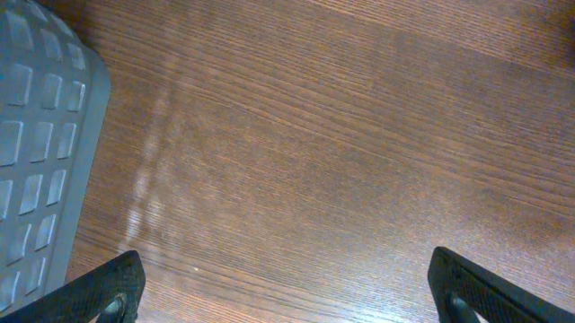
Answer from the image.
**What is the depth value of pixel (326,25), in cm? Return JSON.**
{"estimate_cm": 25.1}

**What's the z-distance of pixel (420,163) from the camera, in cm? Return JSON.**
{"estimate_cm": 25.1}

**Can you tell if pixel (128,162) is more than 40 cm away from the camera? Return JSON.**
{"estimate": false}

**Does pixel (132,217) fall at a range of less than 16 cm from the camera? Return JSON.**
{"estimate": false}

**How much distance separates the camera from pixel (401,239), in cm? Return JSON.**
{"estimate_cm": 25.6}

